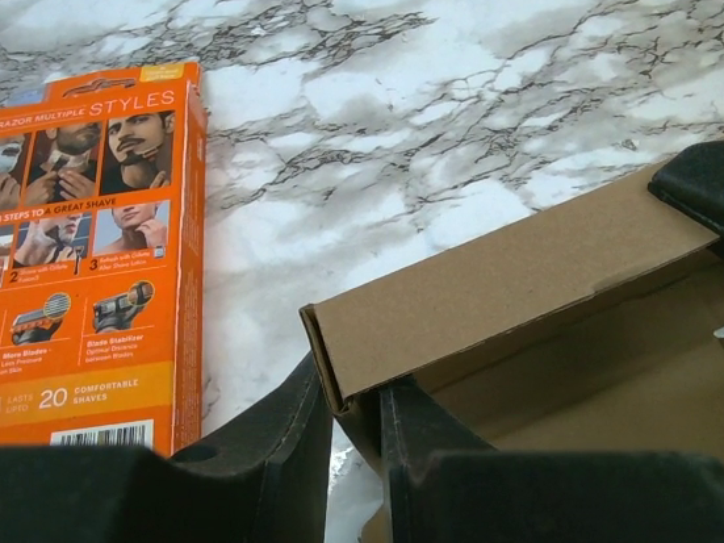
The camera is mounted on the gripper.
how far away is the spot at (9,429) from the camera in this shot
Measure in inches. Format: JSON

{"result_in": 6.8}

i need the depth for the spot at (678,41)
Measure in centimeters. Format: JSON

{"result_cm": 24.2}

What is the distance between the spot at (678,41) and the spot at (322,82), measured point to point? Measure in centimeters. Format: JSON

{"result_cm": 17.1}

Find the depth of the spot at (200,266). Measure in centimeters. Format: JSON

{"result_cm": 21.6}

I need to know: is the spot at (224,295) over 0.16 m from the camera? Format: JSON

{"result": true}

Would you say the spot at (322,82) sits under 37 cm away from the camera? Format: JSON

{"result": true}

